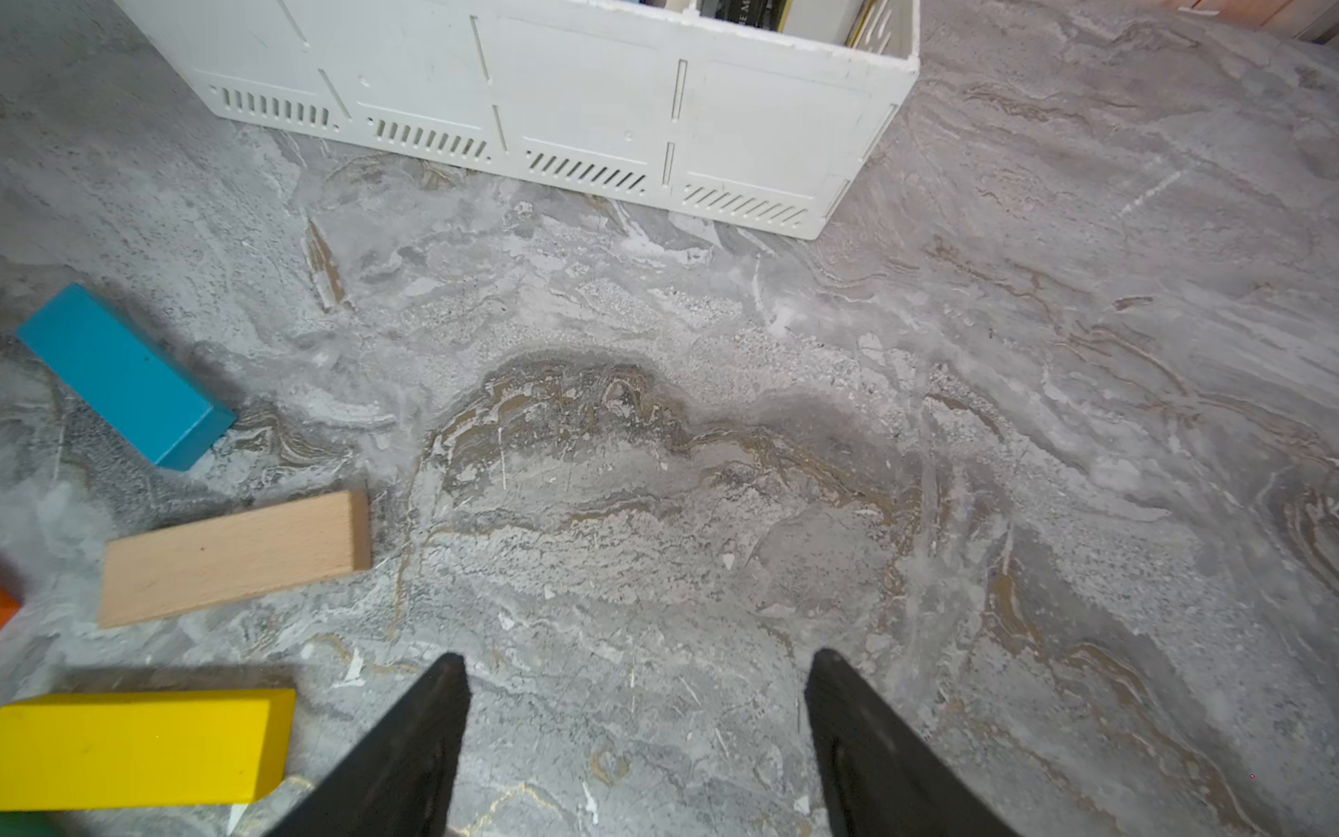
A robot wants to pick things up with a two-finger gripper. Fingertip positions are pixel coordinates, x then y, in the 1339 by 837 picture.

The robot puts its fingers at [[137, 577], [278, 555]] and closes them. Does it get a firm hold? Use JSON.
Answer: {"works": false, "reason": "too_narrow"}

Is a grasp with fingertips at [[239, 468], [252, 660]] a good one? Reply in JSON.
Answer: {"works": true}

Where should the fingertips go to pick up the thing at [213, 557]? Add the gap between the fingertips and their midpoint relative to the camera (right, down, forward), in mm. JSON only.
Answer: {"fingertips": [[247, 631], [251, 489]], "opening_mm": 53, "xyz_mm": [-161, 55, 191]}

